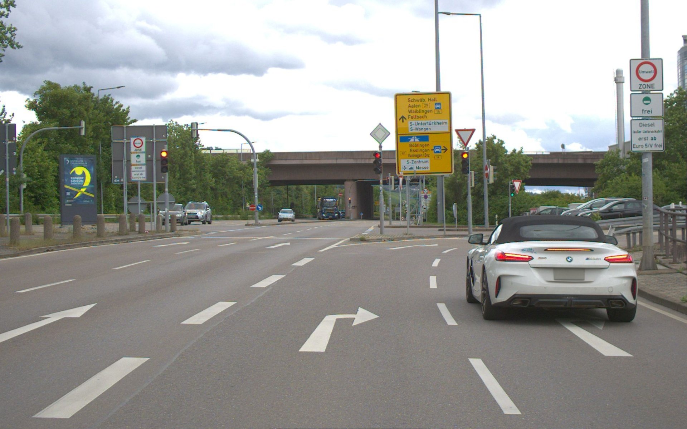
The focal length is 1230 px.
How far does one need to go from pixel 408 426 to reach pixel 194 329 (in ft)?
19.9

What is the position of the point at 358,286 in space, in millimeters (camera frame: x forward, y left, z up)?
(20915, -295, -1293)

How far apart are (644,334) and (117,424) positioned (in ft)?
25.5

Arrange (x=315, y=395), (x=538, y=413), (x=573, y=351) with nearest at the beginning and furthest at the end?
(x=538, y=413), (x=315, y=395), (x=573, y=351)

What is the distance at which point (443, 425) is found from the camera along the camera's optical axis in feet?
27.1

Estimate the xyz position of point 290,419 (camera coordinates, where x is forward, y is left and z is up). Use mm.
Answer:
(8386, 347, -1423)

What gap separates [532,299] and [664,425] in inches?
230

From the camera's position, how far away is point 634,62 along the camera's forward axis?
22080 millimetres

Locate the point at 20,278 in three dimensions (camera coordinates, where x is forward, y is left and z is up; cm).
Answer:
(2182, 572, -120)

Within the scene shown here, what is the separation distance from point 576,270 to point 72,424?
294 inches

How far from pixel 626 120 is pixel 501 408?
14.0 meters

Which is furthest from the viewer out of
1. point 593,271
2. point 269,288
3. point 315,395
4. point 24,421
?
point 269,288

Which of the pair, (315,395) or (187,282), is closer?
(315,395)

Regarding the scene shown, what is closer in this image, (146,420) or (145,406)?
(146,420)

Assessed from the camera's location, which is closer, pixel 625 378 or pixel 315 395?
pixel 315 395

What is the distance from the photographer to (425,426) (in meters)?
8.27

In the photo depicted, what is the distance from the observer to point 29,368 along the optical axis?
10.7m

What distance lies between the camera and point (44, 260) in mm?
27509

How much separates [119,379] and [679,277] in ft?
44.3

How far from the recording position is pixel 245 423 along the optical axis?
827cm

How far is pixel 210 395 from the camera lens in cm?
937

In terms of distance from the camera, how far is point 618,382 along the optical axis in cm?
1034

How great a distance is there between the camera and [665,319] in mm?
15958
